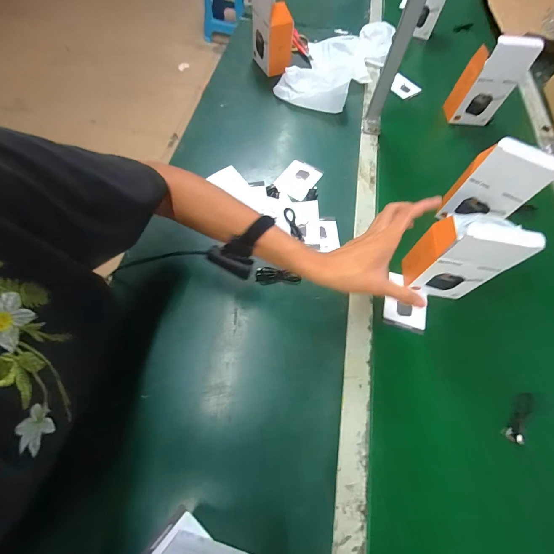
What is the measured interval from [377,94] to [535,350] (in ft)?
1.920

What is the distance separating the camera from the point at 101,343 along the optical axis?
0.552 metres

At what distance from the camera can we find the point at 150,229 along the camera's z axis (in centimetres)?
52.4

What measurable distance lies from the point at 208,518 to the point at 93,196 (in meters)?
0.385

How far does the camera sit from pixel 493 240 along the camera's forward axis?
35.5 centimetres

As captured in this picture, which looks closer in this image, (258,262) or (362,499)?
(362,499)

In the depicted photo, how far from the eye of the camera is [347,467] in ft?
1.231

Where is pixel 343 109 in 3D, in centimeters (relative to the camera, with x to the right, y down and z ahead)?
(15.4, -39.1, 66.8)

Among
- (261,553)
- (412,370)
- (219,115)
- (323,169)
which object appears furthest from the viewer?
(219,115)

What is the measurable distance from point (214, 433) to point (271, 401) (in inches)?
3.44

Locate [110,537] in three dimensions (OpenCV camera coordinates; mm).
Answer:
(-192, 301, 332)

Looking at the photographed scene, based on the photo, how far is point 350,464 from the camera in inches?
14.88

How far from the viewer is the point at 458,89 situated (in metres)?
0.656

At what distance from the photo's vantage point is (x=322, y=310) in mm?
472

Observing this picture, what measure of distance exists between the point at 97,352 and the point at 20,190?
1.477 feet

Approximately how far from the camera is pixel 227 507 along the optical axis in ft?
1.155

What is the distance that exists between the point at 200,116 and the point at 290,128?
0.703 ft

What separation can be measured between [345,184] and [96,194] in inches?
18.37

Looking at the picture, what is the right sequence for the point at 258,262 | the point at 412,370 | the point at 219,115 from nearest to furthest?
1. the point at 258,262
2. the point at 412,370
3. the point at 219,115

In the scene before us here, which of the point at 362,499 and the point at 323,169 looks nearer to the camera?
the point at 362,499

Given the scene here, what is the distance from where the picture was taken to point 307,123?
0.661 m

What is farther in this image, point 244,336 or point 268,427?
point 244,336

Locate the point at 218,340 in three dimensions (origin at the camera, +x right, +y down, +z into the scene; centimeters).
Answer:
(-8.9, 9.7, 43.8)
